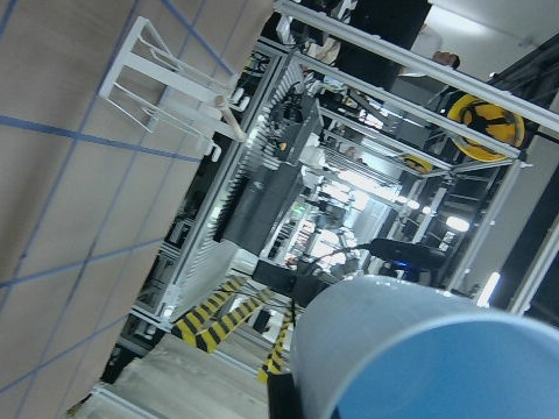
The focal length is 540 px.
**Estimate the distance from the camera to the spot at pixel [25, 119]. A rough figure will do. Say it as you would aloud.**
sixty-four centimetres

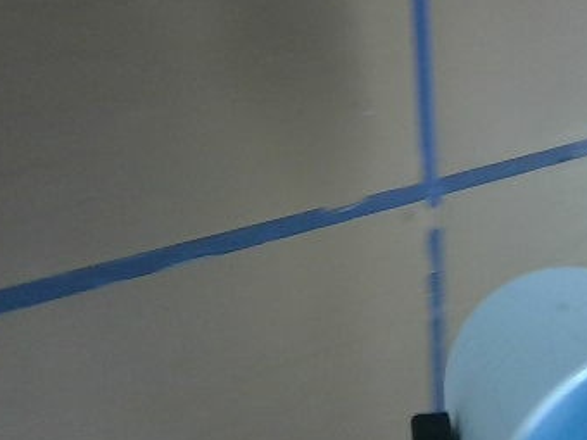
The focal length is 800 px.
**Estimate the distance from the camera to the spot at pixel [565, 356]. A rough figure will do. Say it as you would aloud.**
thirteen centimetres

